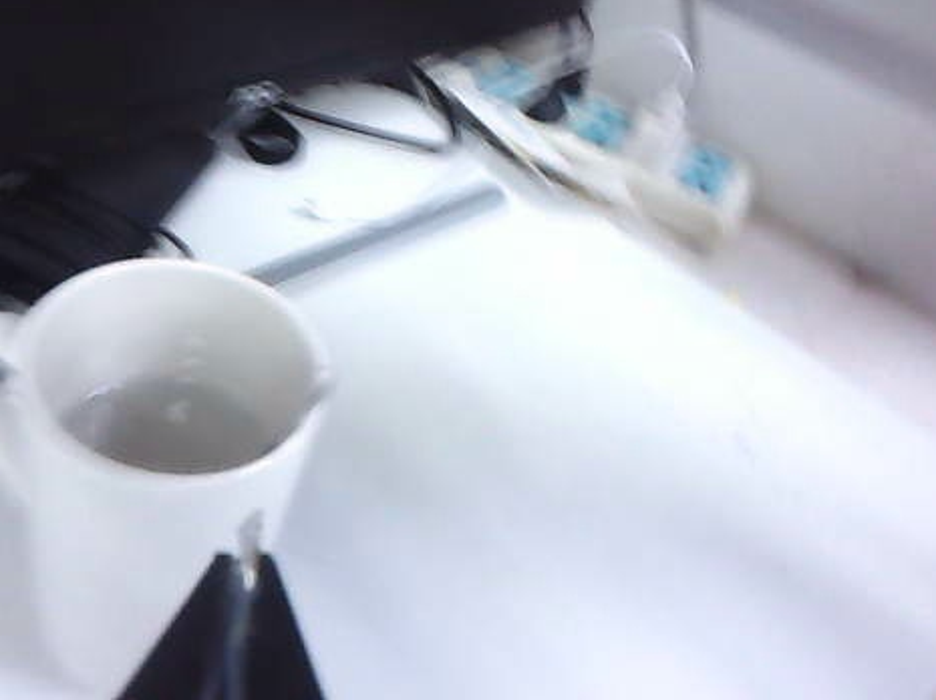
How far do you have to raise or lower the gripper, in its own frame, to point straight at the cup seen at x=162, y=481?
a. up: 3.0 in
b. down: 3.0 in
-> b
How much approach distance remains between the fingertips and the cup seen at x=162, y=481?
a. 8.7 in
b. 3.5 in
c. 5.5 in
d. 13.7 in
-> b
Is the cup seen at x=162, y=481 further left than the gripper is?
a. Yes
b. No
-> a
